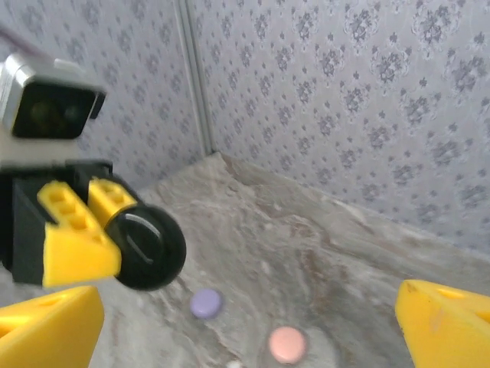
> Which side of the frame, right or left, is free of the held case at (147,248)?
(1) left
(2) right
2
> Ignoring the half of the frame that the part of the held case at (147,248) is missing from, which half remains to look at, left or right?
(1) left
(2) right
1
